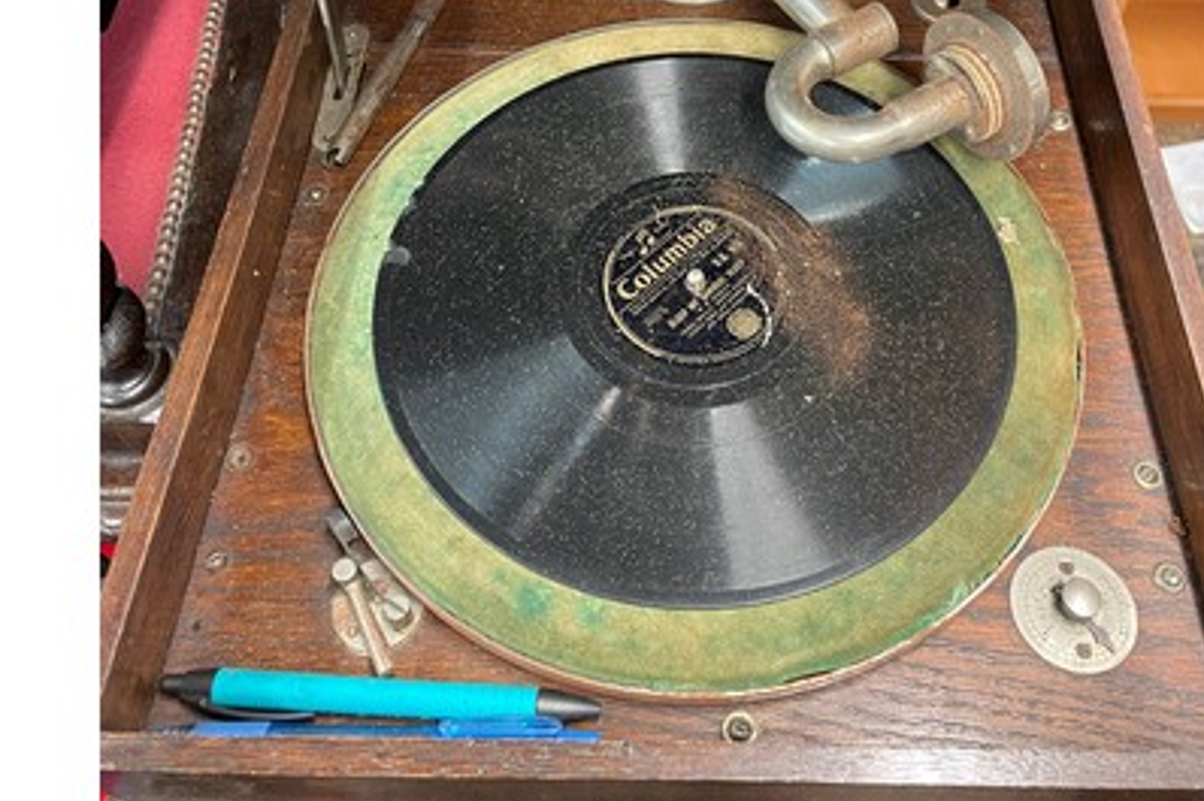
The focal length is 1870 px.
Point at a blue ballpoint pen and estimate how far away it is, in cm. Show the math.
Location: (367, 696)
Opposite edges: (161, 687), (597, 708)
Apparent size = sqrt((597 - 161)**2 + (708 - 687)**2) = 437 px
True size ~ 14.6 cm
Depth = focal length * true size / apparent size = 1870 * 14.6 / 437 = 62.5 cm
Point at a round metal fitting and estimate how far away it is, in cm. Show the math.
Location: (990, 80)
Opposite edges: (957, 10), (1027, 149)
Apparent size = sqrt((1027 - 957)**2 + (149 - 10)**2) = 156 px
True size ~ 6.1 cm
Depth = focal length * true size / apparent size = 1870 * 6.1 / 156 = 73.1 cm
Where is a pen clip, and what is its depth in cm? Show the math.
Location: (252, 714)
Opposite edges: (189, 702), (316, 717)
Apparent size = sqrt((316 - 189)**2 + (717 - 702)**2) = 128 px
True size ~ 4.3 cm
Depth = focal length * true size / apparent size = 1870 * 4.3 / 128 = 62.8 cm
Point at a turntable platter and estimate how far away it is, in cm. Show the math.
Location: (685, 370)
Opposite edges: (316, 297), (1072, 436)
Apparent size = sqrt((1072 - 316)**2 + (436 - 297)**2) = 769 px
True size ~ 29.1 cm
Depth = focal length * true size / apparent size = 1870 * 29.1 / 769 = 70.8 cm
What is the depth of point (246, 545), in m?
0.67
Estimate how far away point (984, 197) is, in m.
0.76
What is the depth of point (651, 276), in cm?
73.3
